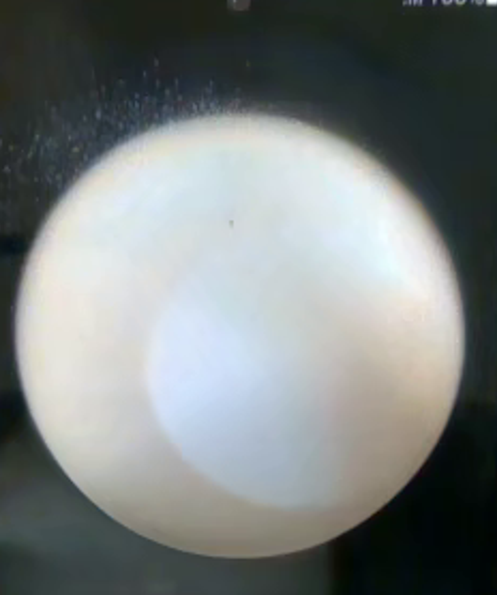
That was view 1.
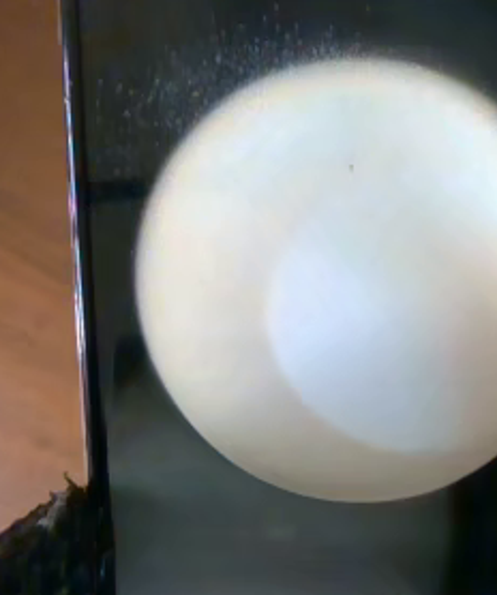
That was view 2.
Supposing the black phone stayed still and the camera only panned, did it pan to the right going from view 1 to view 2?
No
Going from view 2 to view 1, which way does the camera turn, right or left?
Right
